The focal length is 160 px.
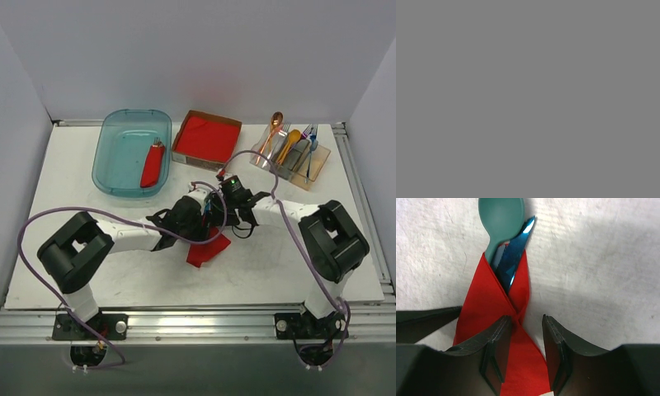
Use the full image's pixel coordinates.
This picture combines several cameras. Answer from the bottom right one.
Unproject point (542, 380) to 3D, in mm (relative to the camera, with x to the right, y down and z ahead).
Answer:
(16, 87, 168)

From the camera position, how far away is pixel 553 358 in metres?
0.098

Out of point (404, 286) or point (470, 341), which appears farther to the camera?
point (404, 286)

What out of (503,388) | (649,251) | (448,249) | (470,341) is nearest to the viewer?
(470,341)

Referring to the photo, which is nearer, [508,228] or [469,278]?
[508,228]

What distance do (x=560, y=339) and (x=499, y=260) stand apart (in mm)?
90

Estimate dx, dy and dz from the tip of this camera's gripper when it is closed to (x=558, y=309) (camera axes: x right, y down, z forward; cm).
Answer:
(3.1, -0.7, -0.4)

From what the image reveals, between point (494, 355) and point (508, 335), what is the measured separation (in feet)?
0.188

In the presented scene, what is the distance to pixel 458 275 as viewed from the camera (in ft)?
0.552

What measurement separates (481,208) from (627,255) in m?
0.118

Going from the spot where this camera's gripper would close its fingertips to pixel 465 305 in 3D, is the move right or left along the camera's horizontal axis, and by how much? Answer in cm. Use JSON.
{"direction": "left", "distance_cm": 5.9}

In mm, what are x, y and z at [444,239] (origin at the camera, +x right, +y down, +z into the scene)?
(-83, -57, 160)

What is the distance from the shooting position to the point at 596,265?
125 mm

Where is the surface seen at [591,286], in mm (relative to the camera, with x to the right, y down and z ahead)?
(52, -8, 131)

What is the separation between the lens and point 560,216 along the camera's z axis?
0.402 feet

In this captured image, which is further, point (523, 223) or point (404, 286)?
point (404, 286)

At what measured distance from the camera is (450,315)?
0.161 metres

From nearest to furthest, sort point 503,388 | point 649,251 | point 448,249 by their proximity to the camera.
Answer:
point 649,251, point 448,249, point 503,388

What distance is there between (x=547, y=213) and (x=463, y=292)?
0.373ft

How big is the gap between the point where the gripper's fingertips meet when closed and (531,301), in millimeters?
16

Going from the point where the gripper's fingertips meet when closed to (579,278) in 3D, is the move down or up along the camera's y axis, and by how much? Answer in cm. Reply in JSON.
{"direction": "up", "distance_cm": 3.3}

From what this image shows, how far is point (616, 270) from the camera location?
12.2 cm

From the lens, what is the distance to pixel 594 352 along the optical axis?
6.5cm

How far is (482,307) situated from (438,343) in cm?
10.3

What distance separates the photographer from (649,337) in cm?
12.8

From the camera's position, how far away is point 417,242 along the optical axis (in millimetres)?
172

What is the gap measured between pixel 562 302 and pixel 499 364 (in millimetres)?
74
